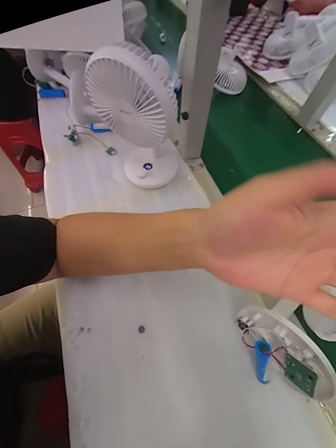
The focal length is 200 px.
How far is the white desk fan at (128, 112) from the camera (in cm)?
32.8
